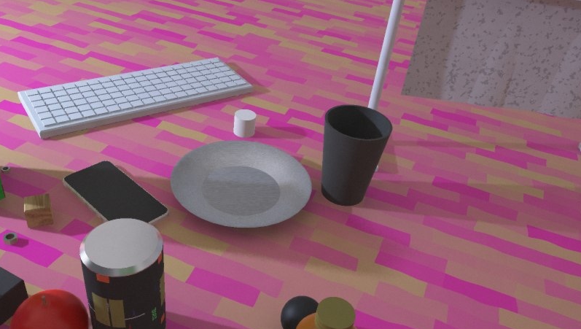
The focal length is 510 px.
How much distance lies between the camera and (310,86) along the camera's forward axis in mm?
955

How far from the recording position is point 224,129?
2.621 feet

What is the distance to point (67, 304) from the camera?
44.0 centimetres

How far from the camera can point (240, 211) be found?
0.642 m

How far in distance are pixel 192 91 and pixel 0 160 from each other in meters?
0.309

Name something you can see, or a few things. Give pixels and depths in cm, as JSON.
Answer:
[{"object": "can", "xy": [125, 279], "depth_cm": 39.7}, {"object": "phone", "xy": [114, 194], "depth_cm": 63.3}, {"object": "plate", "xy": [240, 184], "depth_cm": 68.6}]

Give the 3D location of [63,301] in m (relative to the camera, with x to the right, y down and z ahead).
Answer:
(-0.198, 0.119, 0.440)

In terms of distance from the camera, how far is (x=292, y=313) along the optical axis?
0.483 metres

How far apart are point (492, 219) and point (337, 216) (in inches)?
8.56

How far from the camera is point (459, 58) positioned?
73.7 cm

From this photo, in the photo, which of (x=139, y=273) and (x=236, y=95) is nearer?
(x=139, y=273)

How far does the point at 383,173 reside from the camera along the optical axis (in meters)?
0.754

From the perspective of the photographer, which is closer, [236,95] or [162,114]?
[162,114]

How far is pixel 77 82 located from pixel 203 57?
0.847 ft

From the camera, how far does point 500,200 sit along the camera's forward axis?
2.410 feet

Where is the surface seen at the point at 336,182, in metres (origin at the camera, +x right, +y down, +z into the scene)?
(0.060, 0.023, 0.658)

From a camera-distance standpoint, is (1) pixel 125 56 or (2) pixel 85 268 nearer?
(2) pixel 85 268

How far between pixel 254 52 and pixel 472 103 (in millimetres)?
467
